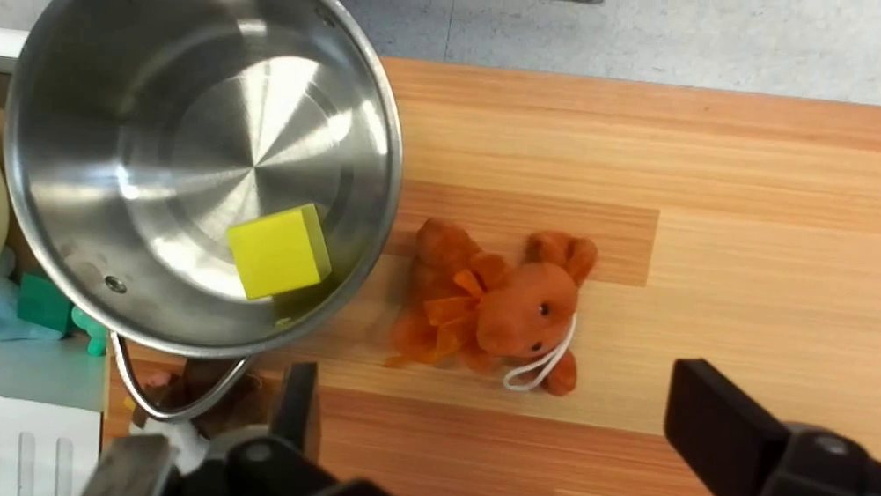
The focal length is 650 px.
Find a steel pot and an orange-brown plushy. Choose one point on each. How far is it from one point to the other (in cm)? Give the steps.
Steel pot: at (182, 133), depth ≈ 27.1 cm
Orange-brown plushy: at (516, 307), depth ≈ 24.7 cm
Offset across the image ≈ 15.4 cm
Depth offset = 27.1 − 24.7 = 2.4 cm
Distance = √(offset across the image² + depth offset²) = √(15.4² + 2.4²) = 15.6 cm
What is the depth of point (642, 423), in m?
0.279
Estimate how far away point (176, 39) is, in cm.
24.4
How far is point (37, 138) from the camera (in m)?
0.225
